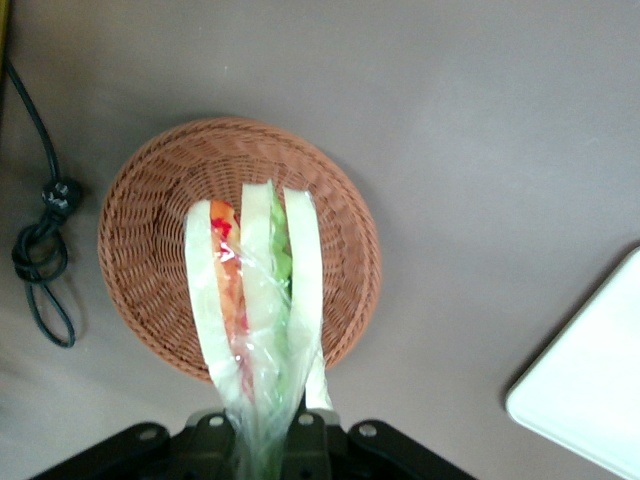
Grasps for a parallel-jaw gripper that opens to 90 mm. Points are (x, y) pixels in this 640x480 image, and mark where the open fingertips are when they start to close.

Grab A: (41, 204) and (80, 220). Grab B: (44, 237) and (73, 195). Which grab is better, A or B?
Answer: A

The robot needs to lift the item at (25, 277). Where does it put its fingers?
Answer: [[22, 212], [79, 235]]

